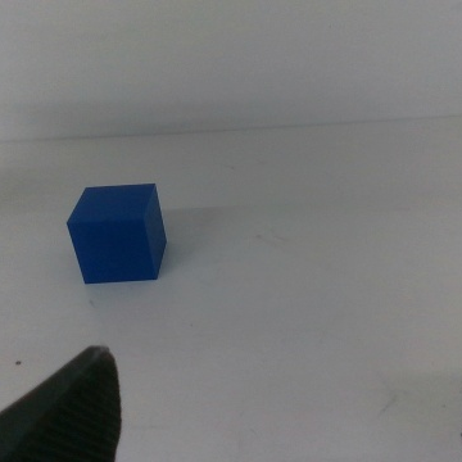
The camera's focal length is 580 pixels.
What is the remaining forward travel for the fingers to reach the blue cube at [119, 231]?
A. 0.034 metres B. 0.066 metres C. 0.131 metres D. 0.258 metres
D.
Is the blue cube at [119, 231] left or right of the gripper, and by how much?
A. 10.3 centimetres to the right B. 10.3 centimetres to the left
B.
